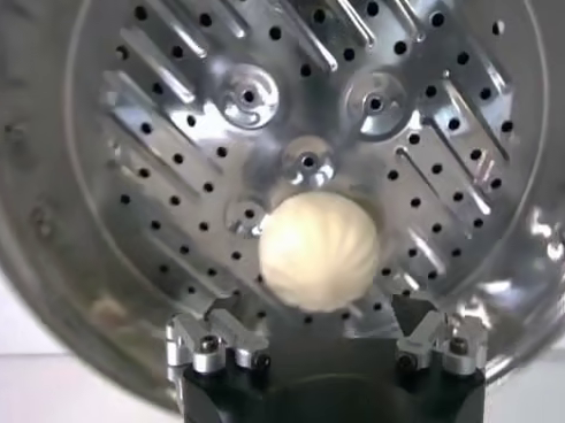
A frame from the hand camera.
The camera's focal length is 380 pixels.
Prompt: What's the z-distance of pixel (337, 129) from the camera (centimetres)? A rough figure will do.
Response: 22cm.

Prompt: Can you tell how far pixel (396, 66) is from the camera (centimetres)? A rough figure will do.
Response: 21cm.

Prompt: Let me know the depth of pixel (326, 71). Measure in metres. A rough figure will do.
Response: 0.21m.

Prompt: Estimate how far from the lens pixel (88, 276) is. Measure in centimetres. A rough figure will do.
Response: 23cm.

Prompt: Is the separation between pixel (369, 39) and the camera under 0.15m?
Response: No.

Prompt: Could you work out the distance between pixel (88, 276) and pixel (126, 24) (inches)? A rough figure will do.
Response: 6in.

